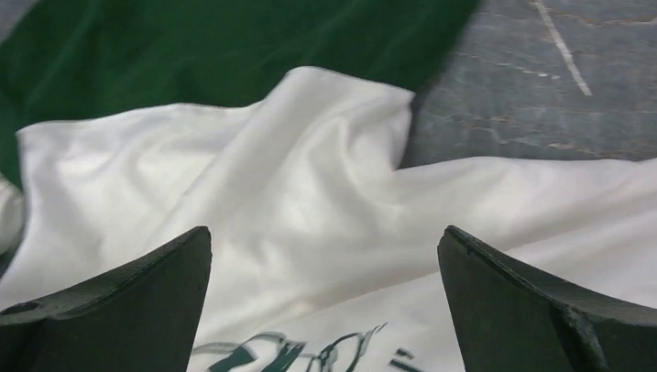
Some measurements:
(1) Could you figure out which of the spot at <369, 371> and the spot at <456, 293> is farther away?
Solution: the spot at <369, 371>
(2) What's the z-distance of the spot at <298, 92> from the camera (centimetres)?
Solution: 22 centimeters
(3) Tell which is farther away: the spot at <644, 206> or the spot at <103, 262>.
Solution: the spot at <103, 262>
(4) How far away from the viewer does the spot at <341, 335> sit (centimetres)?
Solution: 22 centimeters
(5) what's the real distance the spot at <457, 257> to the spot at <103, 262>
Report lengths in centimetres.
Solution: 22 centimeters
